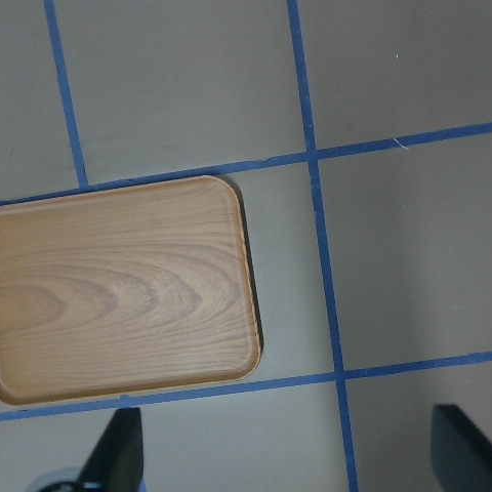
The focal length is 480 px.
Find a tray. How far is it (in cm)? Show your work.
Pixel: (115, 291)
Edge pixels: (94, 193), (123, 392)
Size in the image = sqrt((123 - 94)**2 + (392 - 193)**2) = 201 px
True size ~ 22.4 cm
Depth = focal length * true size / size in the image = 480 * 22.4 / 201 = 53.5 cm
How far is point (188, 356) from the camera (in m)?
0.527
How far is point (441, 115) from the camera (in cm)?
48.1
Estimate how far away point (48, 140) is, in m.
0.503
